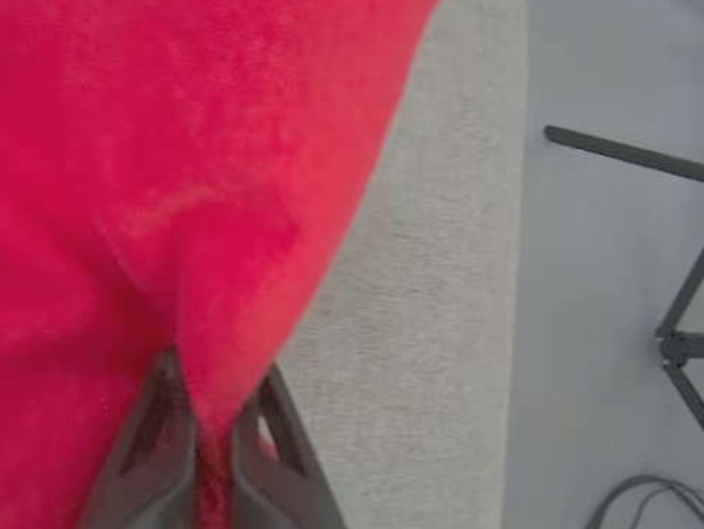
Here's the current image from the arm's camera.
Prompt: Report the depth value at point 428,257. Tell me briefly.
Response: Along the camera's viewing axis, point 428,257 is 26.0 centimeters out.

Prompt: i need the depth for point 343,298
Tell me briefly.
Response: From the lens, point 343,298 is about 23.2 centimeters away.

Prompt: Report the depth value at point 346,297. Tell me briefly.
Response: The depth of point 346,297 is 23.3 centimeters.

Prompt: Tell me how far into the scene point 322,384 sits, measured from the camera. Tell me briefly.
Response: The scene depth at point 322,384 is 22.4 centimeters.

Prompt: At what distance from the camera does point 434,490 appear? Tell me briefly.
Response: From the lens, point 434,490 is about 24.9 centimeters away.

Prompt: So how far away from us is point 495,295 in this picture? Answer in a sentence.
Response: The estimated depth of point 495,295 from the camera is 28.0 centimeters.

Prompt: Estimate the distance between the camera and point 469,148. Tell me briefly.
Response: Point 469,148 is at a depth of 27.6 centimeters.

